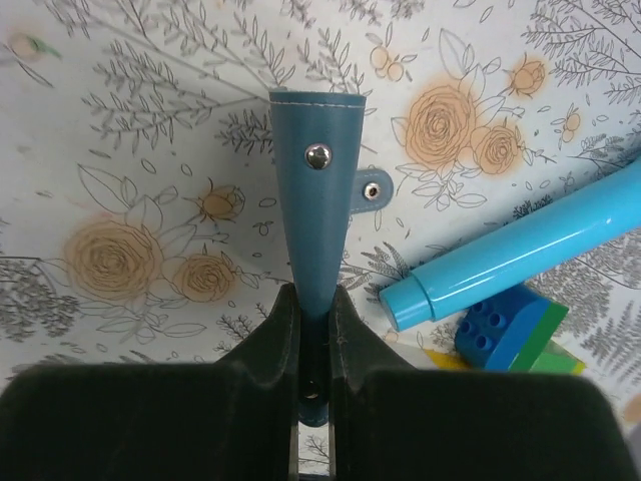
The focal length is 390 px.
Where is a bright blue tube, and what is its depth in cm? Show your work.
Position in the image: (599, 212)
Endpoints: (507, 224), (532, 275)
Size in the image = √((532 - 507)² + (275 - 224)²) = 57 px
Physical size ≈ 3.1 cm
Depth = focal length · physical size / size in the image = 390 · 3.1 / 57 = 21.2 cm
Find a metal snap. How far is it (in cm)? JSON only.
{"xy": [316, 154], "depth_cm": 10.0}
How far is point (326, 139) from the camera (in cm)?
9.9
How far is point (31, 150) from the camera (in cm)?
15.3
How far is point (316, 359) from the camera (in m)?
0.12
